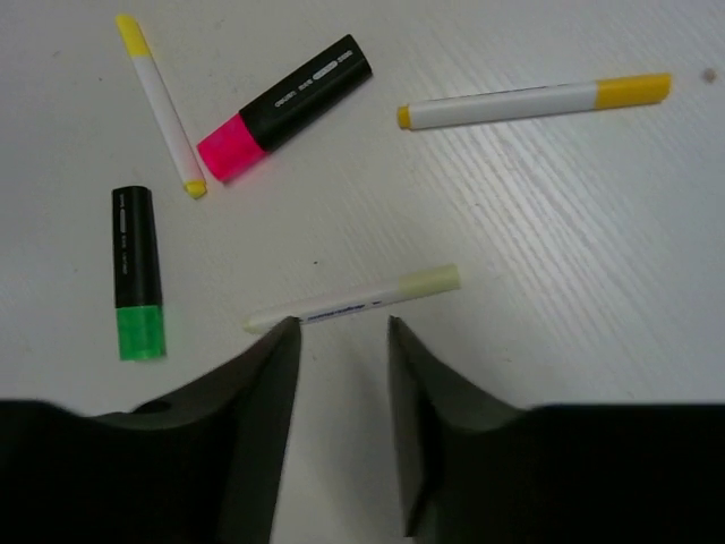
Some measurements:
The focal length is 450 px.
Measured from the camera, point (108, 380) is 288 millimeters away.
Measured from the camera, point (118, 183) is 283 millimeters away.
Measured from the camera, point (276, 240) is 254 millimeters away.
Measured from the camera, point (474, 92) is 224 millimeters away.
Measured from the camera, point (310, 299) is 248 millimeters away.
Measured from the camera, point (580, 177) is 211 millimeters away.
